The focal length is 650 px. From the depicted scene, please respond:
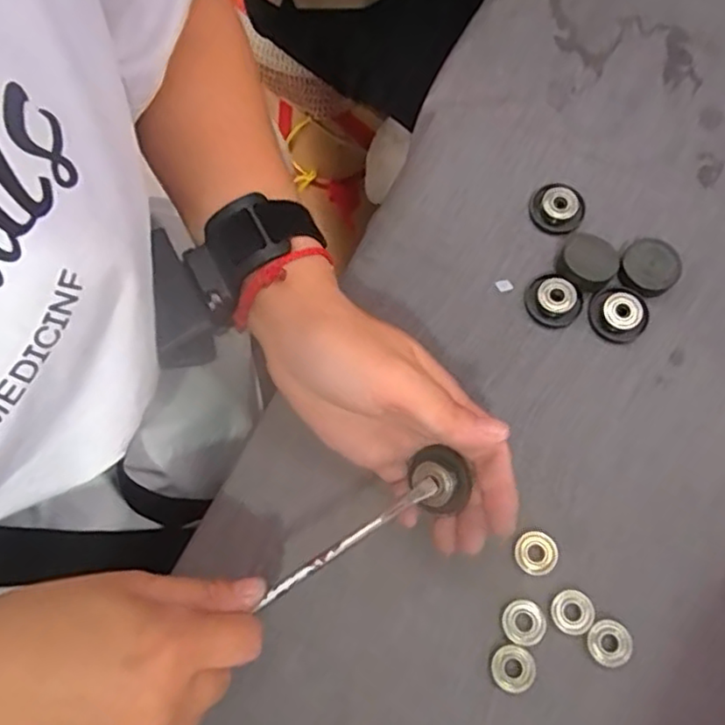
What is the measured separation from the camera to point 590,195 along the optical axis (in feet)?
1.280

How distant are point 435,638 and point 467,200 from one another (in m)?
0.252

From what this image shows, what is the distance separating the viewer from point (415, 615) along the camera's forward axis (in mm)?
327

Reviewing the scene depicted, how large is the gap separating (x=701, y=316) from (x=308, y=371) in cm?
23.4

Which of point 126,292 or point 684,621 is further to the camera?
point 684,621

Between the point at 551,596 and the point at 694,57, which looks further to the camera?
the point at 694,57

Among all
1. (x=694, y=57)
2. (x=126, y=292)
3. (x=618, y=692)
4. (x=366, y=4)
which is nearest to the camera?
(x=126, y=292)

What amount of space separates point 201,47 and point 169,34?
25 millimetres

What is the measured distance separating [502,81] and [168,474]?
13.10 inches

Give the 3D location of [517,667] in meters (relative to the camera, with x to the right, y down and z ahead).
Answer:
(0.075, 0.148, 0.313)

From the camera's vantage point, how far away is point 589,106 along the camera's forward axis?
0.428 m

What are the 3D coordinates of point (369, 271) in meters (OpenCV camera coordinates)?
(0.004, -0.054, 0.385)

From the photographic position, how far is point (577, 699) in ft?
1.024

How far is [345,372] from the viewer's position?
27.1 cm

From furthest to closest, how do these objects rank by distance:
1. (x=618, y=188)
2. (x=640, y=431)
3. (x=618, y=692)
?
(x=618, y=188) > (x=640, y=431) > (x=618, y=692)

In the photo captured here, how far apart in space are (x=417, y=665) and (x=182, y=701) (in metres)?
0.126

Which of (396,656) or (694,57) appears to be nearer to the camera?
(396,656)

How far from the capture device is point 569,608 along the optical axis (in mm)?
321

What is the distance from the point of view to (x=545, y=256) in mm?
384

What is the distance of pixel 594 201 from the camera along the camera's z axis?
38.9 cm

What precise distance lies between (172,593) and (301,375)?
0.106 metres

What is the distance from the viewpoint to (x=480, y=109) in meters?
0.425

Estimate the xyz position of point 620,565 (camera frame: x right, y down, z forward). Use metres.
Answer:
(0.131, 0.103, 0.329)
